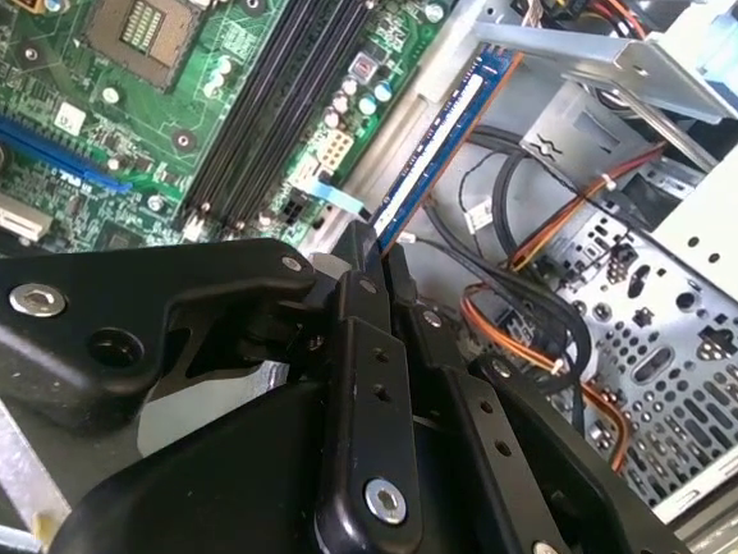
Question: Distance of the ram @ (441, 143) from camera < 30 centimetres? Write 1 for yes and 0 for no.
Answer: 1

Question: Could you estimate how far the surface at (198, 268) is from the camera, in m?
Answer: 0.092 metres

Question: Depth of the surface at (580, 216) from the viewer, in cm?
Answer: 31.6 centimetres

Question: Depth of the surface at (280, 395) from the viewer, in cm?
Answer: 8.1 centimetres

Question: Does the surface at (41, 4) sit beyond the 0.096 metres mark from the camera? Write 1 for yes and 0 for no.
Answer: 1

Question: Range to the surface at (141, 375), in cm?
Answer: 6.6 centimetres

